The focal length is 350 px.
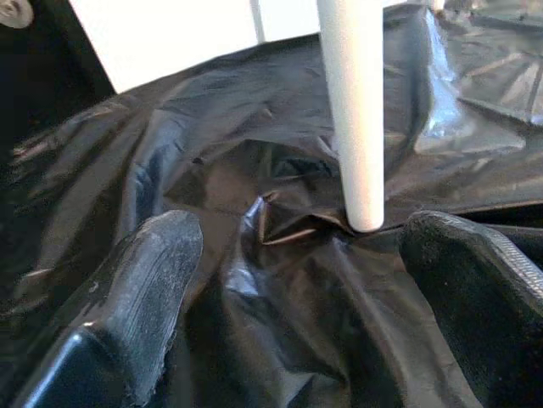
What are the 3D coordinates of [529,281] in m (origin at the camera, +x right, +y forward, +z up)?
(0.046, 0.061, -0.014)

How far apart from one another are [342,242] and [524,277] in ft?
0.312

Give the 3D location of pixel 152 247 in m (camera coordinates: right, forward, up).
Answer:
(-0.026, 0.072, -0.009)

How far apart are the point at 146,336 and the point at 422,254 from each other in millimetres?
70

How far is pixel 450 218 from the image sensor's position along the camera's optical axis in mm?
84

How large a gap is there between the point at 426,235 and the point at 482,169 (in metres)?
0.089

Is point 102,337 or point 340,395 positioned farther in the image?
point 340,395

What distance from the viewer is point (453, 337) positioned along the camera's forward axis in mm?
80

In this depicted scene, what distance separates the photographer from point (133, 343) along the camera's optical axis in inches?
2.44

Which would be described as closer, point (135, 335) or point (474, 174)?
point (135, 335)

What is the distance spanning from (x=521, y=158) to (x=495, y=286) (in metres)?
0.119

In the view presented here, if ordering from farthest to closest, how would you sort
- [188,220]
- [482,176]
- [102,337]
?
[482,176], [188,220], [102,337]

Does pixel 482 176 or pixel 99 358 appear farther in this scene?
pixel 482 176

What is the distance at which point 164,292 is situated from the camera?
74 mm

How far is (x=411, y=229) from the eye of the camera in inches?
3.79

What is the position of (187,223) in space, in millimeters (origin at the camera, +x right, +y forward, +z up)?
(-24, 92, -6)

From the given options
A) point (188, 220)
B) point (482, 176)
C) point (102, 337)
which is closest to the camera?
point (102, 337)

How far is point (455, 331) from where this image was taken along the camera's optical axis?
0.259 feet

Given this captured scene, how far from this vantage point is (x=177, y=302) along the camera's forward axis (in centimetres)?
8.4

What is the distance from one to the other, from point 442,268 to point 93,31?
2.031 feet

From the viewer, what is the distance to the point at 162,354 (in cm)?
7.5

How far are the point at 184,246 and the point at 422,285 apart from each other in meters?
0.064

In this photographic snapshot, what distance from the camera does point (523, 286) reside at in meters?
0.061
